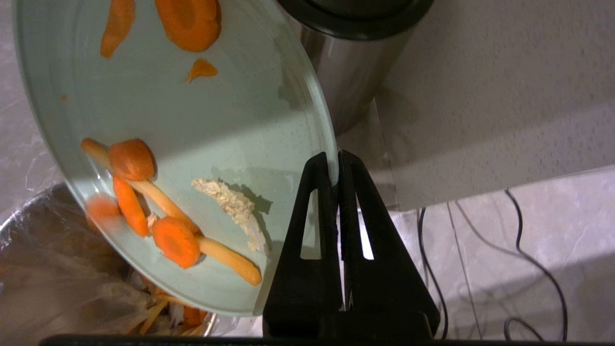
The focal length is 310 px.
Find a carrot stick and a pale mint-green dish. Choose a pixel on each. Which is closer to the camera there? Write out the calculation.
Carrot stick: pixel (131, 208), depth ≈ 19.8 cm
Pale mint-green dish: pixel (233, 128), depth ≈ 16.4 cm
Comparison: 16.4 < 19.8
Closer: pale mint-green dish
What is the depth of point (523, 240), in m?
0.602
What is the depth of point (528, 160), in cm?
27.7
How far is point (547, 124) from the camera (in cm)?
25.3
